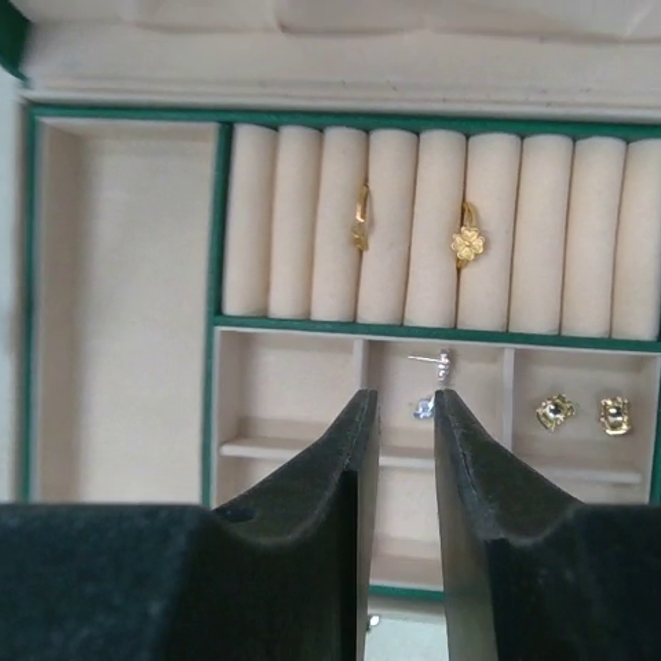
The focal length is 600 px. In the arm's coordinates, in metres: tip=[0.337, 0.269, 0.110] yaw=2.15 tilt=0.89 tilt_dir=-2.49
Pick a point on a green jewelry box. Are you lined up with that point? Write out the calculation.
Green jewelry box: at (179, 395)
Where the gripper would land, going straight down: (423, 382)
Error right in the picture ≈ -0.088 m
Error up in the picture ≈ -0.005 m
Picture right, in the arm's axes = (cos(yaw), sin(yaw)) = (cos(2.15), sin(2.15)) = (-0.547, 0.837)
Picture up, in the arm's axes = (-sin(yaw), cos(yaw)) = (-0.837, -0.547)
Move = error right * picture right + error up * picture up = -0.088 * (-0.547, 0.837) + (-0.005) * (-0.837, -0.547) = (0.052, -0.071) m
Target = tip + move = (0.337, 0.269) + (0.052, -0.071) = (0.389, 0.198) m
Distance to move = sqrt(0.052^2 + (-0.071)^2) = 0.088 m
Lined up (within 0.02 m)? 0.088 >= 0.02, so no
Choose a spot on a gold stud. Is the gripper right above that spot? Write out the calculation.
Gold stud: at (613, 405)
Where the gripper would land, going straight down: (423, 382)
Error right in the picture ≈ 0.063 m
Error up in the picture ≈ -0.008 m
Picture right, in the arm's axes = (cos(yaw), sin(yaw)) = (cos(2.15), sin(2.15)) = (-0.547, 0.837)
Picture up, in the arm's axes = (-sin(yaw), cos(yaw)) = (-0.837, -0.547)
Move = error right * picture right + error up * picture up = 0.063 * (-0.547, 0.837) + (-0.008) * (-0.837, -0.547) = (-0.028, 0.057) m
Target = tip + move = (0.337, 0.269) + (-0.028, 0.057) = (0.309, 0.326) m
Distance to move = sqrt((-0.028)^2 + 0.057^2) = 0.064 m
Lined up (within 0.02 m)? 0.064 >= 0.02, so no
